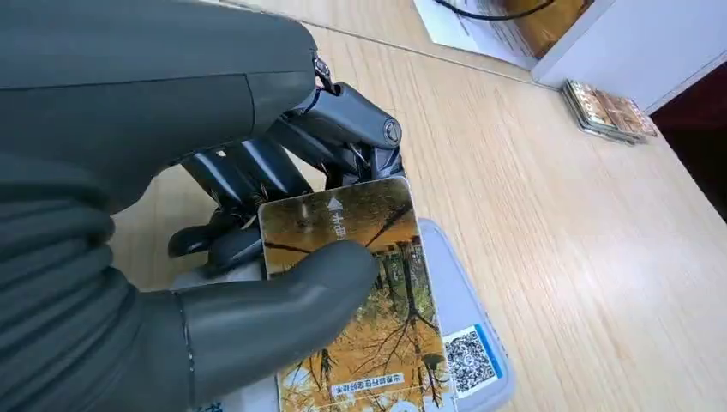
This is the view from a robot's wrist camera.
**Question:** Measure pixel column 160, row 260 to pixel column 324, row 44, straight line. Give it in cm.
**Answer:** 18.7cm.

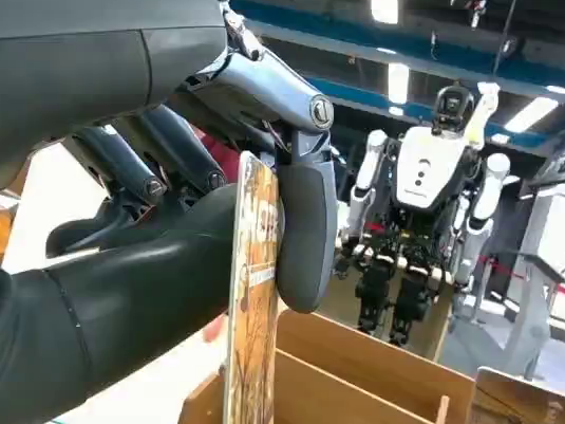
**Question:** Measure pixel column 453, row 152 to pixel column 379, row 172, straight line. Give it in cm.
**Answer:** 37.3cm.

